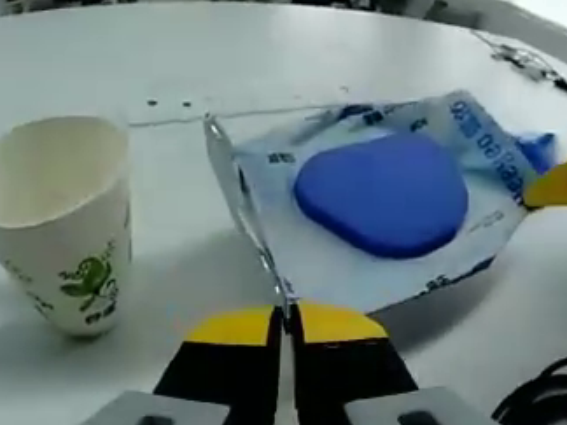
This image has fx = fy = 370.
range offset the table seen at (114, 86) behind the surface at (72, 196) ... 19.9 centimeters
range offset the surface at (405, 118) behind the surface at (489, 231) ... 4.4 centimeters
range offset the surface at (74, 104) behind the surface at (279, 184) ... 12.3 centimeters
range offset the surface at (394, 42) behind the surface at (247, 168) ... 51.2 centimeters
the table seen at (114, 86)–the surface at (394, 42) distance ... 58.5 centimeters
the surface at (74, 104) / the surface at (279, 184) distance ... 24.9 centimeters
